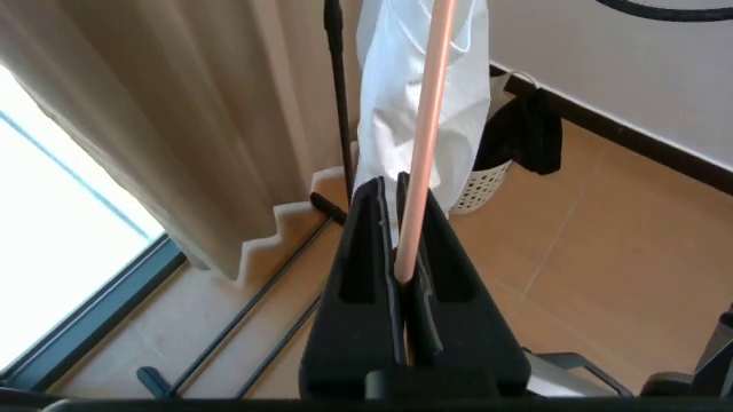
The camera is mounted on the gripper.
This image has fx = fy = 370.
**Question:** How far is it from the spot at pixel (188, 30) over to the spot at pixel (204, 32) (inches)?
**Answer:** 1.3 in

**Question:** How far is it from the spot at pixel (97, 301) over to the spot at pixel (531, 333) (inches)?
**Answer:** 53.0 in

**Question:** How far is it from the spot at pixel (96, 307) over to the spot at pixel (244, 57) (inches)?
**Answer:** 37.2 in

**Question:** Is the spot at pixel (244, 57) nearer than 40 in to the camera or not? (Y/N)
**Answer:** Y

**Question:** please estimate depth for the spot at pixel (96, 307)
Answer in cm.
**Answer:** 115.9 cm

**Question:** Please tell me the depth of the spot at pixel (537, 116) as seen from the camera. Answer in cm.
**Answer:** 107.4 cm

